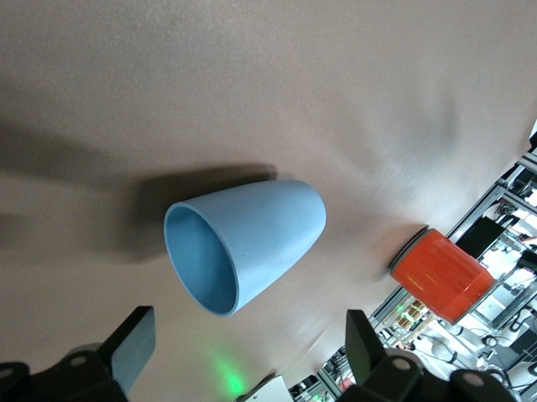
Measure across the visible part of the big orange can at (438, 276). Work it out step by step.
Physical size ≈ 17.0 cm
Edge pixels: (420, 299), (461, 249)
Size in pixels = √((461 − 420)² + (299 − 249)²) = 65 px
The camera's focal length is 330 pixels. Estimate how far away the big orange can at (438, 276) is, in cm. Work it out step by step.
Depth = focal length × physical size / size in pixels = 330 × 17.0 / 65 = 86.3 cm
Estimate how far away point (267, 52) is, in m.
0.188
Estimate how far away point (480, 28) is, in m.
0.346
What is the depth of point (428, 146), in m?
0.478
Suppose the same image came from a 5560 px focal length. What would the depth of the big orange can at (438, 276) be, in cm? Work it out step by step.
Depth = focal length × physical size / size in pixels = 5560 × 17.0 / 65 = 1454.2 cm
